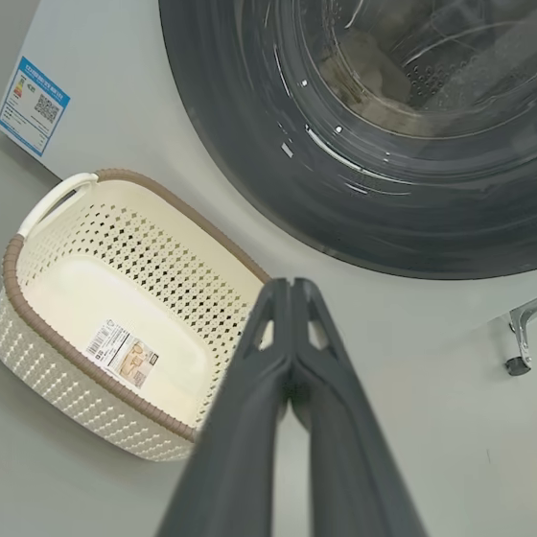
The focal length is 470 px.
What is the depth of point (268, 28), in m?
0.436
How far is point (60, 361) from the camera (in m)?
0.383
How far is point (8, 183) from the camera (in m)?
0.585
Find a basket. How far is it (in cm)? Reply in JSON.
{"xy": [132, 285], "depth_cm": 60.1}
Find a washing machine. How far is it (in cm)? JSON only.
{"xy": [465, 88], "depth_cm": 44.6}
